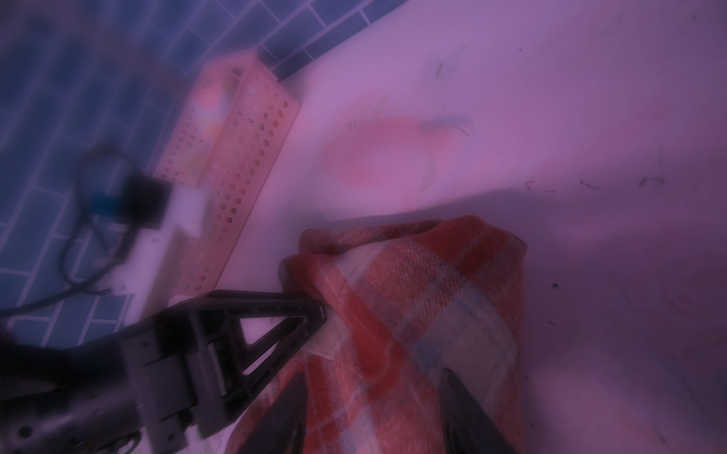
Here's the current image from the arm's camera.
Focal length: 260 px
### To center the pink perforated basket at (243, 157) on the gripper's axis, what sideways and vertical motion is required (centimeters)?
16.9 cm to the left, 2.0 cm up

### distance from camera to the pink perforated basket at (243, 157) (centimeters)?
35.3 cm

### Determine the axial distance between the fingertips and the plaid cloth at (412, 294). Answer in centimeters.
5.1 cm

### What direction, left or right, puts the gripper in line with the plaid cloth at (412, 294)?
Right

